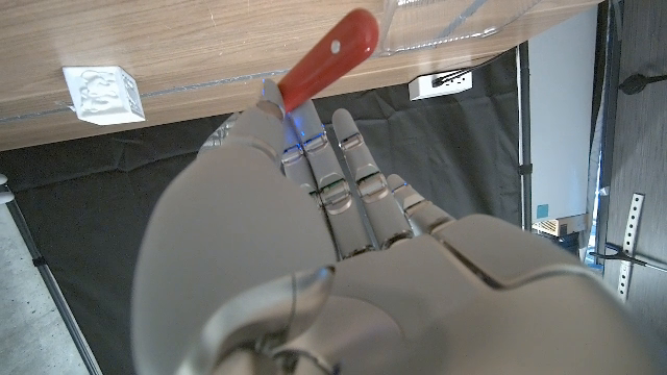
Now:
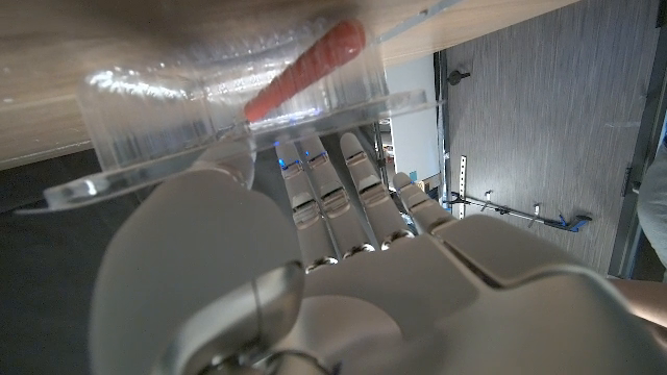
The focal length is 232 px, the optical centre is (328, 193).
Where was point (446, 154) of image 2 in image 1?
[603, 189]
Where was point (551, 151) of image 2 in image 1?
out of view
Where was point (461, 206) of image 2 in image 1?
[624, 266]
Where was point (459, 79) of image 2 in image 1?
[642, 86]
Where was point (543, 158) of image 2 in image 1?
out of view
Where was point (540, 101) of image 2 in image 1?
out of view
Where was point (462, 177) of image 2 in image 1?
[631, 224]
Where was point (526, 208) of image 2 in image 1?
out of view
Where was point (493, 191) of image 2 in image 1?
out of view
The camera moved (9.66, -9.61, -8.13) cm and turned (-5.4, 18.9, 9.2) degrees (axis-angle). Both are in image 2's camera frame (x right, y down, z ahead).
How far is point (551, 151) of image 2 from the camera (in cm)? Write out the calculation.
Same point in image 1: out of view, so can't triangulate
Depth ≈ 121.2 cm
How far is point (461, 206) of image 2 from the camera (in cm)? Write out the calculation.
Same point in image 1: (624, 266)
Lens distortion: small
Without the rotation = (624, 266) rotated by (5.4, -18.9, -9.2) degrees = (480, 197)
Parallax in x = 480 − 461 = 19 px
Pixels from centre = 480 − 328 = 152 px
Depth = (focal length × move right − pixels from centre × move ahead) / parallax = (232 × 9.66 − 152 × (-8.13)) / 19 = (2241.12 − (-1235.76)) / 19 = 3476.88 / 19 = 183.0 cm
